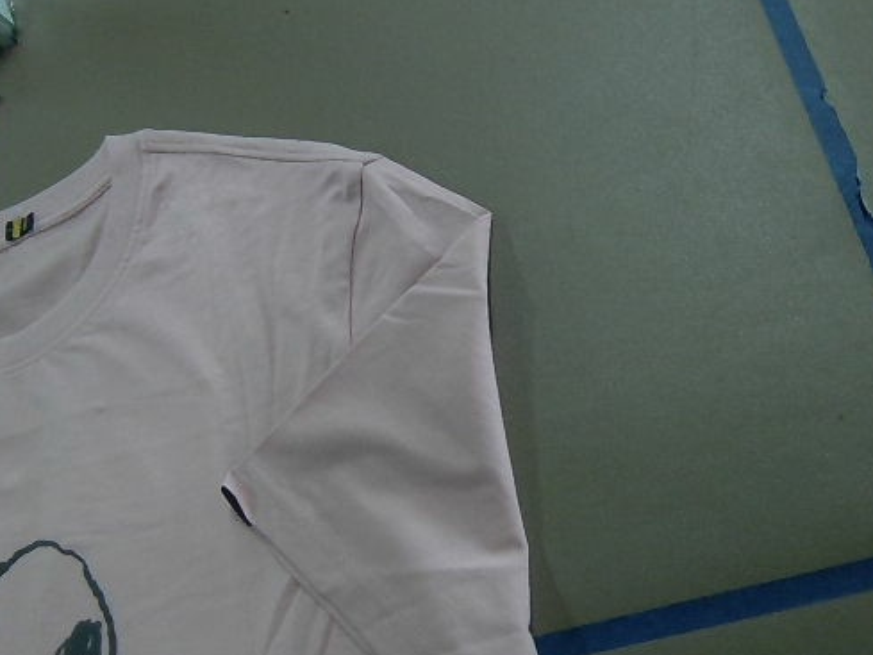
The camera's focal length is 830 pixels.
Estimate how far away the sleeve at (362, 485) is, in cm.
34.7
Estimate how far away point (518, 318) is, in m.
0.335
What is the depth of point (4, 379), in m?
0.397
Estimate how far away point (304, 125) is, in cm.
39.5
